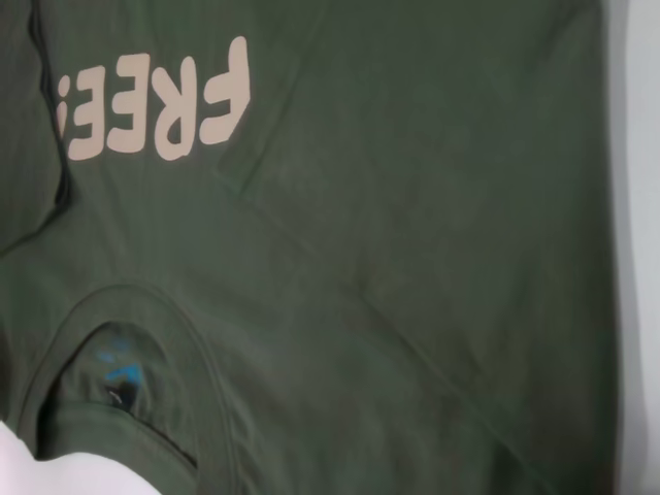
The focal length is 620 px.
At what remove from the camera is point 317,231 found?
0.26 m

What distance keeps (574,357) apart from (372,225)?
0.09 m

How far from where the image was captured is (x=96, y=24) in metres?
0.37

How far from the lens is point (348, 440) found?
242 mm

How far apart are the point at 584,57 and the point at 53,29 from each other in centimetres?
33.4

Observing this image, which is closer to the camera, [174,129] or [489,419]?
[489,419]

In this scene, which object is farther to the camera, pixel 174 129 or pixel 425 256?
pixel 174 129

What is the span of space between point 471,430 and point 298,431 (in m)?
0.08

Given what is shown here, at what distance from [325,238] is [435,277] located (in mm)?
53

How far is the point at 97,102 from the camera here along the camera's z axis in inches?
14.20

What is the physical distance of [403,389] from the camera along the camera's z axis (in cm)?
22.8

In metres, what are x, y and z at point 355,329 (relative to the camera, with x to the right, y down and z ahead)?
(0.007, 0.031, 0.242)

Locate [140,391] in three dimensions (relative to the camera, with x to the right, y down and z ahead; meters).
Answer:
(-0.100, 0.072, 0.321)

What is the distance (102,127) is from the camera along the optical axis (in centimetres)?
35.6

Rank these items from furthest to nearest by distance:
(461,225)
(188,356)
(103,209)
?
(103,209)
(188,356)
(461,225)

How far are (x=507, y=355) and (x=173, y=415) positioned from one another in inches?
6.84

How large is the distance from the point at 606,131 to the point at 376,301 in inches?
3.86

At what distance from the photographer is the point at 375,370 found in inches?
9.27

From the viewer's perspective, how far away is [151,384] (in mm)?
316

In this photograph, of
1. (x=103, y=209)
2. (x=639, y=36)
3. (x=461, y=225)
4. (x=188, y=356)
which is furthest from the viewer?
(x=103, y=209)

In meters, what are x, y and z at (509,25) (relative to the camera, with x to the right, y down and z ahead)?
(0.057, -0.073, 0.206)

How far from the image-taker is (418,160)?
0.747 ft

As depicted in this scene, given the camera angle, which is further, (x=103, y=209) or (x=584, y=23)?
(x=103, y=209)
